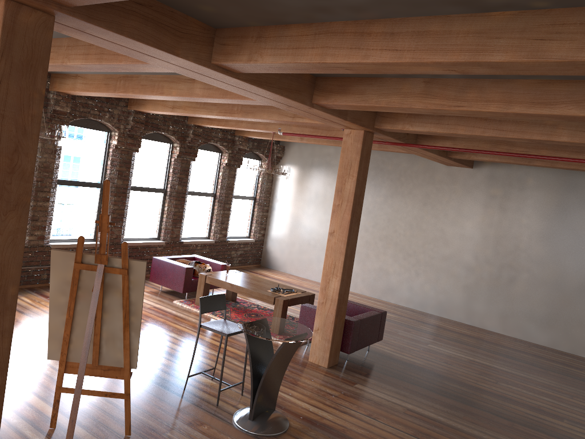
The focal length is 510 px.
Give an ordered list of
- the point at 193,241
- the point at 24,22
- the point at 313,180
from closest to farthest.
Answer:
the point at 24,22
the point at 193,241
the point at 313,180

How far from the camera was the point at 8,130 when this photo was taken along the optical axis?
113 inches

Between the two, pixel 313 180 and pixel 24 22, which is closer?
pixel 24 22

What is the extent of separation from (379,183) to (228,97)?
6234mm

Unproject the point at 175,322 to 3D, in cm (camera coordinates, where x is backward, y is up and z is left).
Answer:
(-742, -185, 171)

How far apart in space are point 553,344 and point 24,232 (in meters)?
9.20

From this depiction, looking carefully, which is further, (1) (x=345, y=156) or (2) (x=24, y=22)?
(1) (x=345, y=156)

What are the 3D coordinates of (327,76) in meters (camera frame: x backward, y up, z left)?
(-4.98, 1.18, -0.35)

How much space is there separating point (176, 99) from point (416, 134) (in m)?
3.48

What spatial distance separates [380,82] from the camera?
469cm

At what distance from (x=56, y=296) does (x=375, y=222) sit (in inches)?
327

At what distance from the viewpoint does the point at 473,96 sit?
165 inches

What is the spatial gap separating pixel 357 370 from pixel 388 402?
88cm

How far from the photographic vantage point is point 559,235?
30.4 feet

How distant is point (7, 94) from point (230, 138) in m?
8.58

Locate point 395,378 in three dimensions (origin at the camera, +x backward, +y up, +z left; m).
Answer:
(-6.53, -2.35, -1.33)

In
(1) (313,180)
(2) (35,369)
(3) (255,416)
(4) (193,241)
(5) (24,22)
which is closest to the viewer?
(5) (24,22)

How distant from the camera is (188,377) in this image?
5.26m

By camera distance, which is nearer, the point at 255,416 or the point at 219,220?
the point at 255,416

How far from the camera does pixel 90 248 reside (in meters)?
8.88

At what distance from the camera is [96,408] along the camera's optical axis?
15.1 feet

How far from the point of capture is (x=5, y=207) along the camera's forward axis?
2.91m

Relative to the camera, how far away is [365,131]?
21.0 ft
